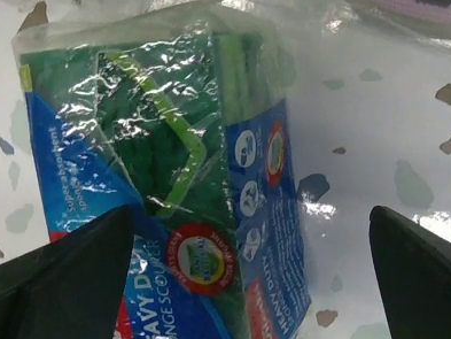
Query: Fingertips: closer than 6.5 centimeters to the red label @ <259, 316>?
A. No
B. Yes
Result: B.
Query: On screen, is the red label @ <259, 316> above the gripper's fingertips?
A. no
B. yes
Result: A.
